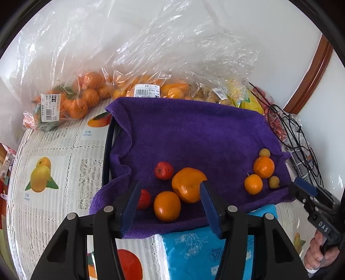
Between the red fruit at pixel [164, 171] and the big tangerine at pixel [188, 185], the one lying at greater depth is the red fruit.
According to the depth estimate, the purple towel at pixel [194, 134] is 24 cm from the camera.
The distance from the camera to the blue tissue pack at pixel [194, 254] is 9 cm.
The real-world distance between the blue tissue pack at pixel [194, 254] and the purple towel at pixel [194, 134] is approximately 19 cm.
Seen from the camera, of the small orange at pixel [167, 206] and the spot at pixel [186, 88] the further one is the spot at pixel [186, 88].
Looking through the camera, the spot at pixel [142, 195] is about 14 cm away.
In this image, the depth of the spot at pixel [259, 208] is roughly 13 cm.
